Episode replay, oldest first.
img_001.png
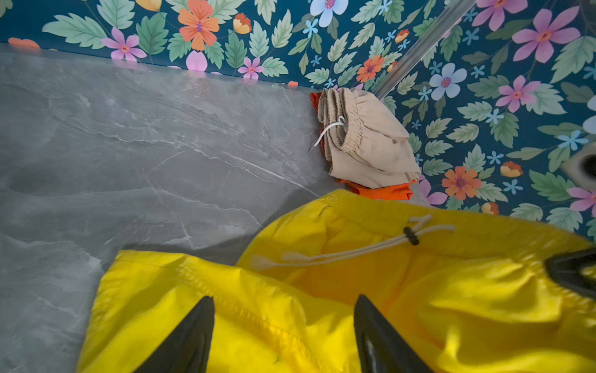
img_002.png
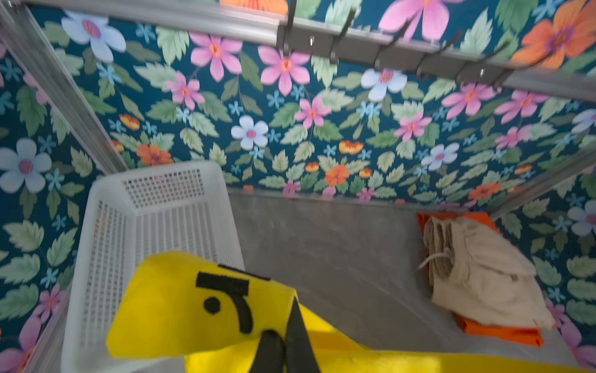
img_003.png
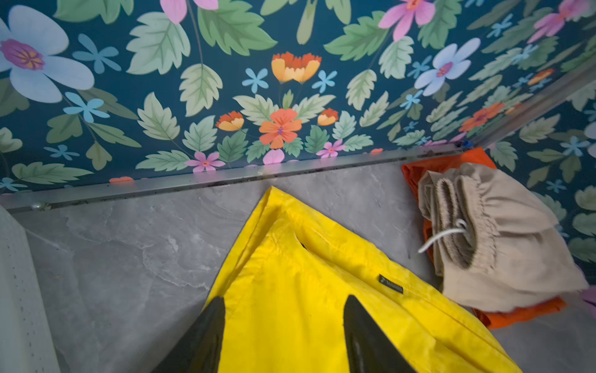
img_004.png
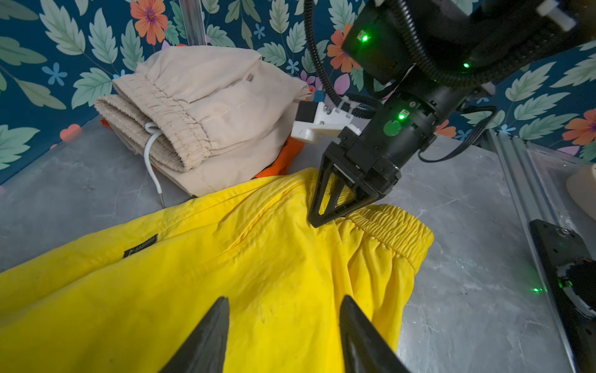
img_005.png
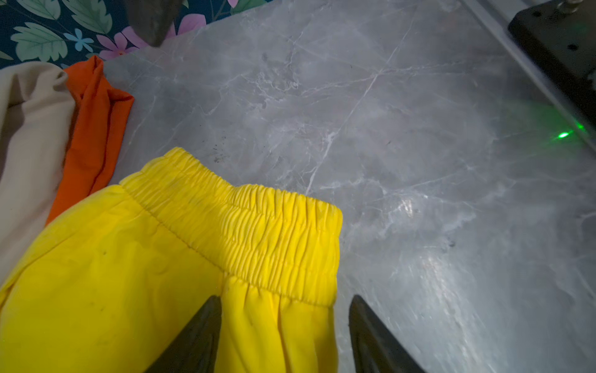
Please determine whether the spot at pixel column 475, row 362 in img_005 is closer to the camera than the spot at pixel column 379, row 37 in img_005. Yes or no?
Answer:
yes
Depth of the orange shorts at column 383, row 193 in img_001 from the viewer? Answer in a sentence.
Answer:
The z-distance from the camera to the orange shorts at column 383, row 193 in img_001 is 49.2cm.
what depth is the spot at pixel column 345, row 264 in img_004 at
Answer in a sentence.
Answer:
Measured from the camera, the spot at pixel column 345, row 264 in img_004 is 21.8cm away.
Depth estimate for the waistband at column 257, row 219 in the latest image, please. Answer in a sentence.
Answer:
Along the camera's viewing axis, the waistband at column 257, row 219 in the latest image is 11.6cm out.
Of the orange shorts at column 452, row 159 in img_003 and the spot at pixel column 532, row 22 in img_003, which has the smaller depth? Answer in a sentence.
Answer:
Of the spot at pixel column 532, row 22 in img_003 and the orange shorts at column 452, row 159 in img_003, the one nearer the lens is the spot at pixel column 532, row 22 in img_003.
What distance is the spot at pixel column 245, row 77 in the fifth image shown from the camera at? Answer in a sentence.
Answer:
The image puts the spot at pixel column 245, row 77 in the fifth image shown at a depth of 22.4cm.
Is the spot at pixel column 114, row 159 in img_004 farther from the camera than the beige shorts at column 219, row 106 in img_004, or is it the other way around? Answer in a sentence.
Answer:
Seen from the camera, of the spot at pixel column 114, row 159 in img_004 and the beige shorts at column 219, row 106 in img_004 the further one is the spot at pixel column 114, row 159 in img_004.
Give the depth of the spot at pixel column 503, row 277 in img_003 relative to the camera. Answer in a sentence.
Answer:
The camera is separated from the spot at pixel column 503, row 277 in img_003 by 31.5cm.
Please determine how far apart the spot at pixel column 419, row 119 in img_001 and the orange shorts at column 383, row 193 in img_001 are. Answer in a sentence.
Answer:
The actual distance between the spot at pixel column 419, row 119 in img_001 and the orange shorts at column 383, row 193 in img_001 is close to 32.7cm.
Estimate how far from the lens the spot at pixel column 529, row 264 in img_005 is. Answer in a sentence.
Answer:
Relative to the camera, the spot at pixel column 529, row 264 in img_005 sits at a depth of 12.6cm.
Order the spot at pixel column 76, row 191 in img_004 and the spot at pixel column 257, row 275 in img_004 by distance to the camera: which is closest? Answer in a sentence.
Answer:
The nearer to the camera, of the spot at pixel column 76, row 191 in img_004 and the spot at pixel column 257, row 275 in img_004, is the spot at pixel column 257, row 275 in img_004.
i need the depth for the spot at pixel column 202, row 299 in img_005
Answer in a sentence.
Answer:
Seen from the camera, the spot at pixel column 202, row 299 in img_005 lies at a depth of 11.9cm.
